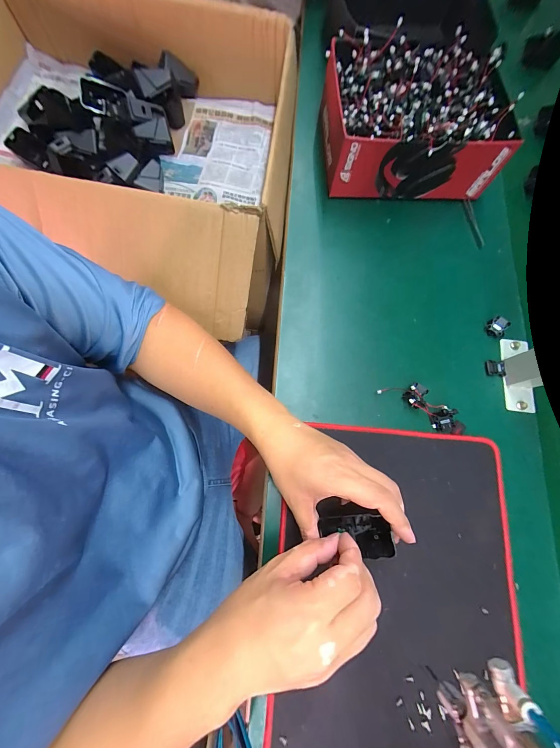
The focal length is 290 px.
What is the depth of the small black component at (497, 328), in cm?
40.2
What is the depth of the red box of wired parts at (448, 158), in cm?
43.0
